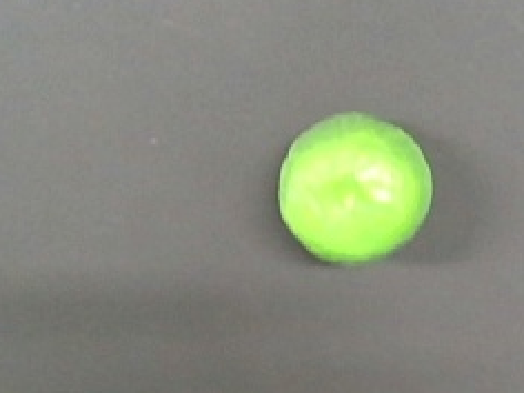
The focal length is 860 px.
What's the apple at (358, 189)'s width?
7.4 centimeters
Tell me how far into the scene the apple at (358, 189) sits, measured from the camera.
39.7 centimeters
